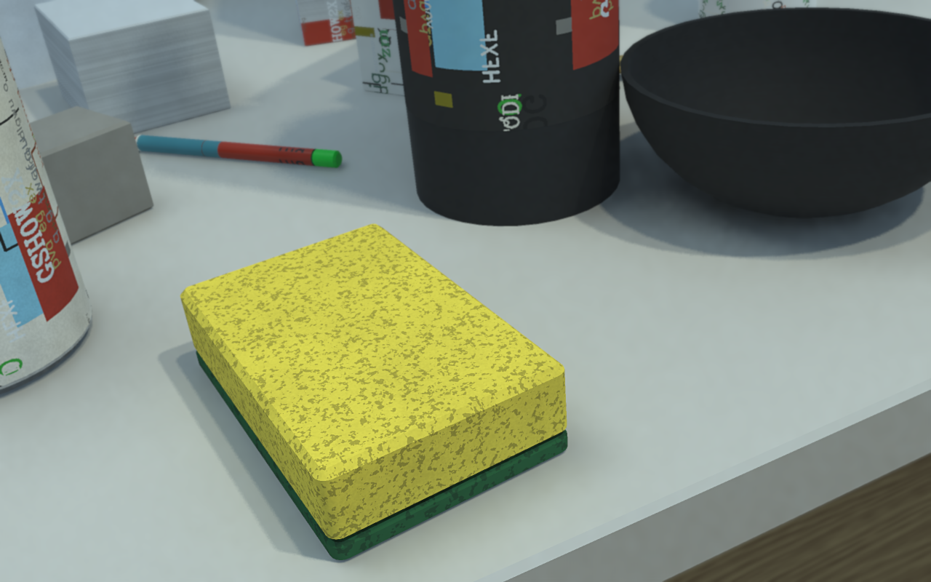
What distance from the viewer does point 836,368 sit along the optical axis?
0.282 meters

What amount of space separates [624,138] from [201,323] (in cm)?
23.5

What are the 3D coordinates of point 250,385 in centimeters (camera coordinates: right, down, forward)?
(-5.7, 2.5, 25.3)

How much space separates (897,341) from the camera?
0.291 metres

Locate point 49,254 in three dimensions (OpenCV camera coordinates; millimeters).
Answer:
(-133, -12, 308)

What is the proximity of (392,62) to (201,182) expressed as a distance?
13.1cm

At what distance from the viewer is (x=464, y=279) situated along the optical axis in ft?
1.134

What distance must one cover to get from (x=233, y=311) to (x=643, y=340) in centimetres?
12.7

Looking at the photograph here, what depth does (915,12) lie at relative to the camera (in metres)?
0.569

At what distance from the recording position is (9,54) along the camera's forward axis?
58.5 centimetres

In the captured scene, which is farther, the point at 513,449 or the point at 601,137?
the point at 601,137

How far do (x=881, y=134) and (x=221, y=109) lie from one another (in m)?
0.349

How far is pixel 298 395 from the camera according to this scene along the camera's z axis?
24.6 centimetres

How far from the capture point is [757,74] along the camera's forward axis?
0.425 metres

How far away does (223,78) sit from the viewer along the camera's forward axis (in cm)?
52.0

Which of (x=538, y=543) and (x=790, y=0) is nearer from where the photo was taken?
(x=538, y=543)

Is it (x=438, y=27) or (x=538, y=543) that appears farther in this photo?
(x=438, y=27)
